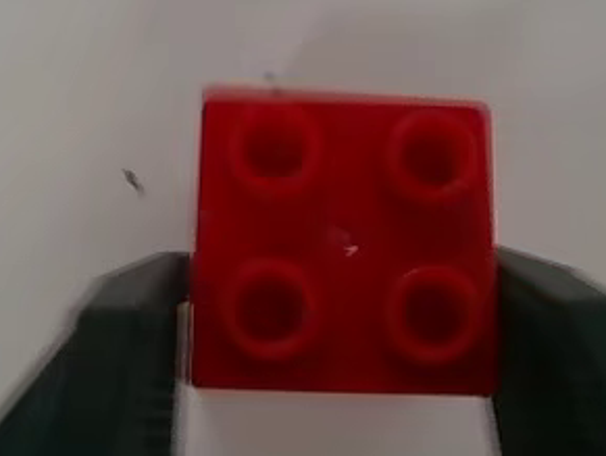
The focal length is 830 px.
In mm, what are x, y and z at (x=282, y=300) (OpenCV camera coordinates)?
(-2, 7, 85)

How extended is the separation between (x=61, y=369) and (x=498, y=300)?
0.146 feet

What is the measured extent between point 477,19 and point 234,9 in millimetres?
39

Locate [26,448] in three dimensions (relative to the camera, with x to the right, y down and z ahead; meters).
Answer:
(-0.022, 0.017, 0.065)

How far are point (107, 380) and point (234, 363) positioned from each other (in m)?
0.018

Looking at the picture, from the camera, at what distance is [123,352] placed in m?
0.072

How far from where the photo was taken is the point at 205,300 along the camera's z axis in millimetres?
85

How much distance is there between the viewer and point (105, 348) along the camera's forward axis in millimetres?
72

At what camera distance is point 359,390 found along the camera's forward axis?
84 mm

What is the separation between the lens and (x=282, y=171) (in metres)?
0.088

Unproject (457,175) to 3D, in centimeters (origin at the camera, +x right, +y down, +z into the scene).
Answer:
(1.6, -0.6, 8.6)

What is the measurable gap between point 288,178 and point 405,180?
12 mm

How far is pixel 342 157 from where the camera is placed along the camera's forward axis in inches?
3.39

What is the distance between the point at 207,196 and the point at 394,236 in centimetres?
2.0

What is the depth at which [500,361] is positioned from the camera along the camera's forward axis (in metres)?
0.087

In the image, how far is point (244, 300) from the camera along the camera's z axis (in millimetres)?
85

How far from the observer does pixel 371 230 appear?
0.086m
